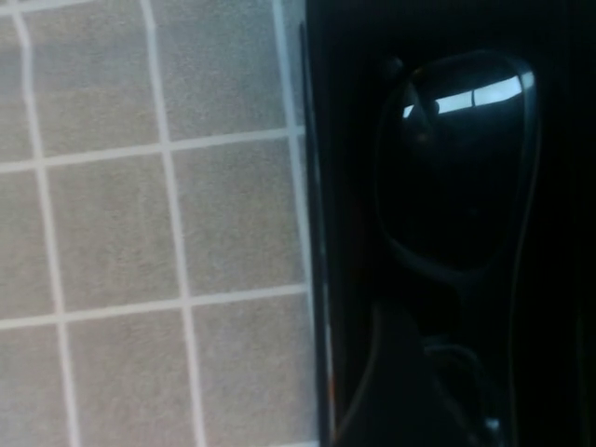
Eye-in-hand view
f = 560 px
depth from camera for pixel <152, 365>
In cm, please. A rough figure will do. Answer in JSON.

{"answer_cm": 17}

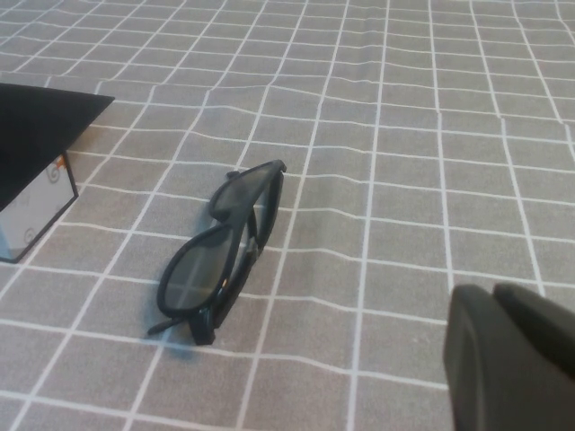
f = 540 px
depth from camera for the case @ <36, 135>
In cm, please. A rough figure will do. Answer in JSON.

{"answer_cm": 35}

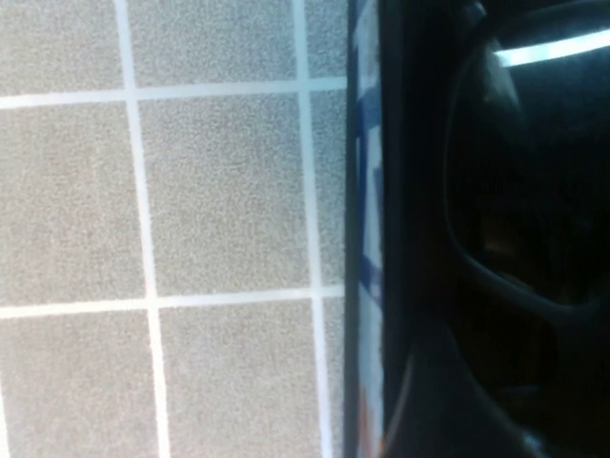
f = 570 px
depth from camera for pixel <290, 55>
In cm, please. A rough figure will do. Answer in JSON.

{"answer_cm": 13}

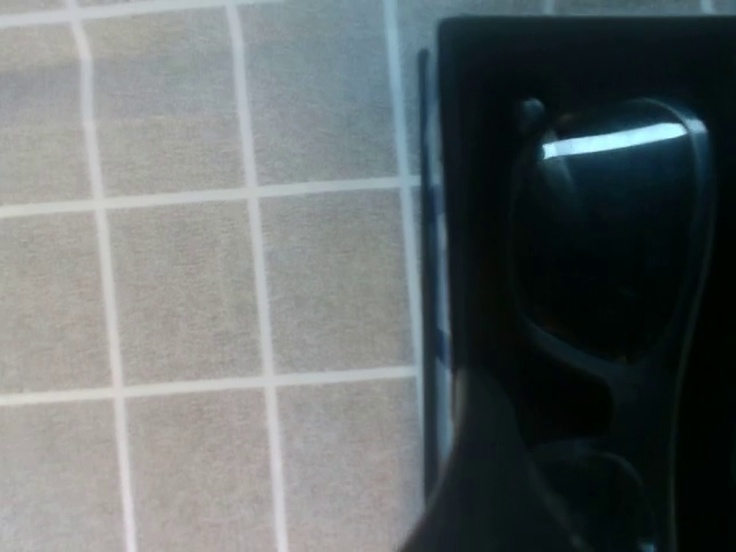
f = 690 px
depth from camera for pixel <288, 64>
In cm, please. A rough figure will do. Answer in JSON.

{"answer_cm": 17}

